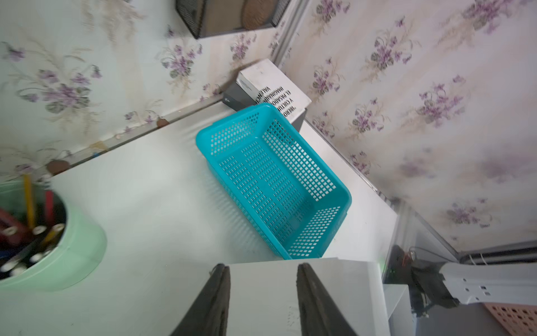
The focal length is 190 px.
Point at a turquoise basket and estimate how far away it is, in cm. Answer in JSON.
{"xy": [272, 180], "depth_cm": 55.0}
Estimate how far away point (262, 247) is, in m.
0.453
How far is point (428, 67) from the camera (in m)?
0.547
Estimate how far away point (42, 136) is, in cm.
34.2
